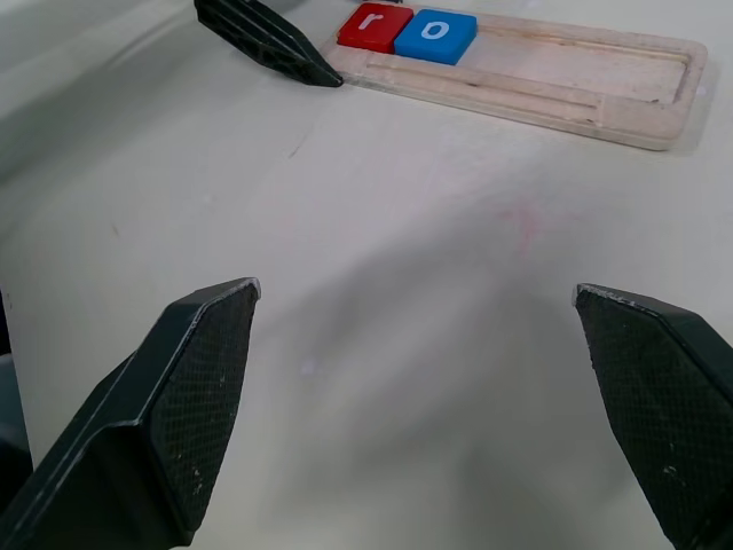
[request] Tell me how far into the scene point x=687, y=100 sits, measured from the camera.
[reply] 17.6 centimeters
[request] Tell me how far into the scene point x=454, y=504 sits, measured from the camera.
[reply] 11.8 centimeters
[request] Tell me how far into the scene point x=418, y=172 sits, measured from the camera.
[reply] 18.2 centimeters
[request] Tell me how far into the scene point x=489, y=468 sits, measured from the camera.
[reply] 12.0 centimeters
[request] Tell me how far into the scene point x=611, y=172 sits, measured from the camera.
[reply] 16.6 centimeters
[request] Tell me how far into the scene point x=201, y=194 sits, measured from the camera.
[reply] 20.2 centimeters
